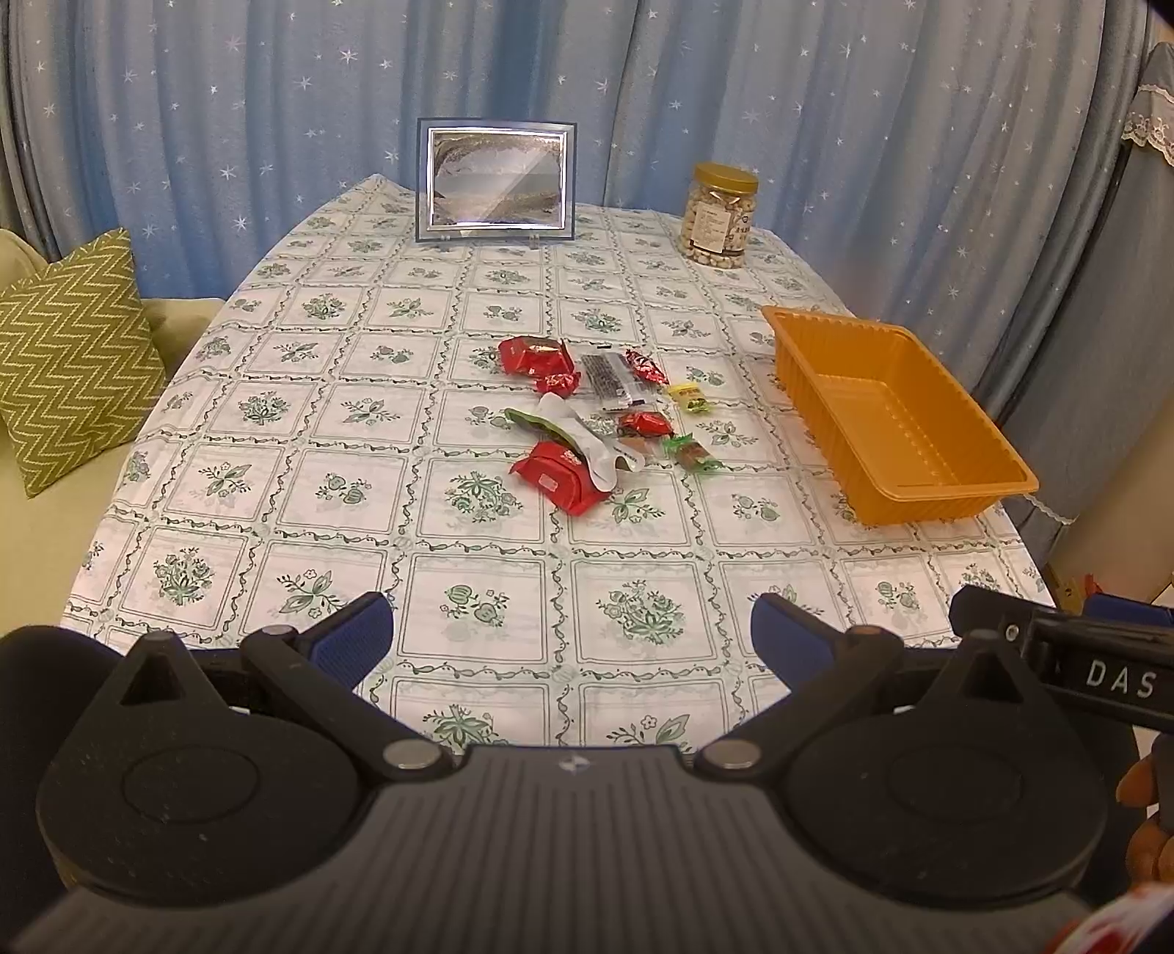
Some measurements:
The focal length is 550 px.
If this picture were rotated 90 degrees counterclockwise, which of the red packet at (x=560, y=475) or the gold-lidded jar would be further left? Answer: the gold-lidded jar
Moving sideways at a steady speed, the orange plastic tray at (x=910, y=448) would exit the picture slowest by heading which way, right or left? Answer: left
